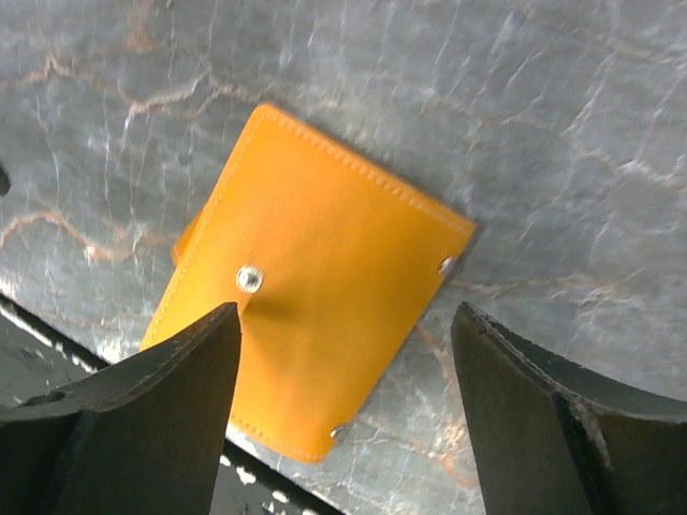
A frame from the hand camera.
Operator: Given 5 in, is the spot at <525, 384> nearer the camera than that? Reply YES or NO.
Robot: YES.
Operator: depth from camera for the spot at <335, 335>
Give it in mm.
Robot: 159 mm.
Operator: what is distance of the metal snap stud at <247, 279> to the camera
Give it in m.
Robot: 0.157 m.
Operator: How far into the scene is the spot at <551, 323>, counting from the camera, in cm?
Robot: 15.3 cm.
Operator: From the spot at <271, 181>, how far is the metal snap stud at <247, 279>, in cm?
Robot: 3.4 cm.
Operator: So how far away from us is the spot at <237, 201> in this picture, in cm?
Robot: 15.2 cm.
